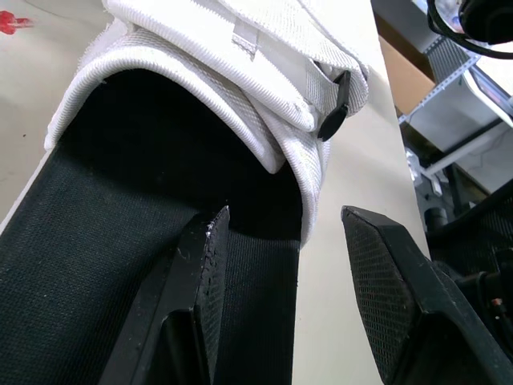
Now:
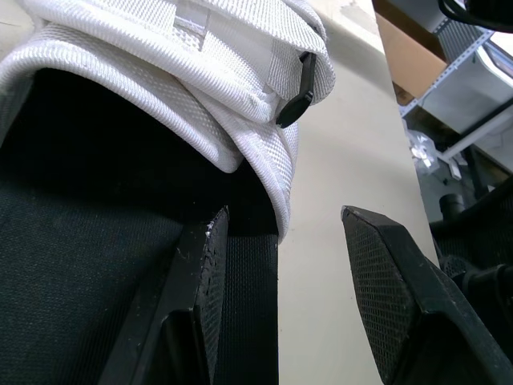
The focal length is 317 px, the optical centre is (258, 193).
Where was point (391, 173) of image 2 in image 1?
[390, 180]
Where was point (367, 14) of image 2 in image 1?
[369, 28]
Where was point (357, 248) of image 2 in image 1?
on the gripper
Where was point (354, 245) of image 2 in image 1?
on the gripper
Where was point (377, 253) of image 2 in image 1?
on the gripper
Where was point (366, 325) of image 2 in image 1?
on the gripper
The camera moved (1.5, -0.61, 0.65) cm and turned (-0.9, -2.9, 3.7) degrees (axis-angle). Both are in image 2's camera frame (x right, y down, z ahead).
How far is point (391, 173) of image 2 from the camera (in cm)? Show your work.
In image 1: (390, 180)
Lens distortion: small
Corrected for the turn = (390, 180) rotated by (0.9, 2.9, -3.7) degrees = (408, 165)
Disparity in x = 408 − 391 = 17 px
Pixels from centre = 408 − 258 = 150 px
Depth = (focal length × move right − pixels from centre × move ahead) / disparity = (317 × 1.5 − 150 × 0.65) / 17 = (475.5 − 97.5) / 17 = 378 / 17 = 22.2 cm
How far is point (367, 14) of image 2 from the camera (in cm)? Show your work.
In image 1: (369, 28)
Lens distortion: small
Corrected for the turn = (369, 28) rotated by (0.9, 2.9, -3.7) degrees = (377, 11)
Disparity in x = 377 − 367 = 10 px
Pixels from centre = 377 − 258 = 119 px
Depth = (focal length × move right − pixels from centre × move ahead) / disparity = (317 × 1.5 − 119 × 0.65) / 10 = (475.5 − 77.35) / 10 = 398.15 / 10 = 39.8 cm
